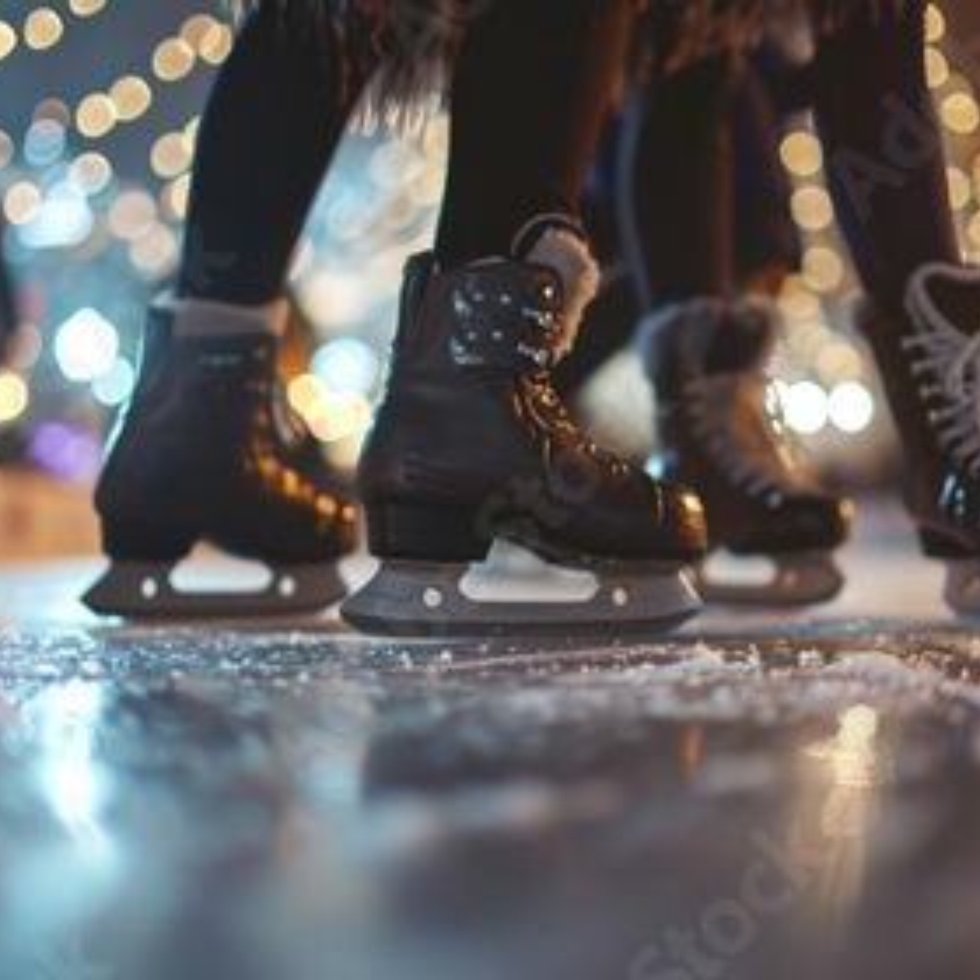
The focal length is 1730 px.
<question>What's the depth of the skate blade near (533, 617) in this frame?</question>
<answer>1333 mm.</answer>
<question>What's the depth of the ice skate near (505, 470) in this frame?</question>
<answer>1295 mm.</answer>
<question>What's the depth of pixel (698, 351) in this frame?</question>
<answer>1915 mm.</answer>
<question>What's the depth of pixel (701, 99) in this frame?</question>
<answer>1993 mm.</answer>
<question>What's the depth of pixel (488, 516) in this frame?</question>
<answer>1309 mm.</answer>
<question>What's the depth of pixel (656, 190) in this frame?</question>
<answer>1990 mm.</answer>
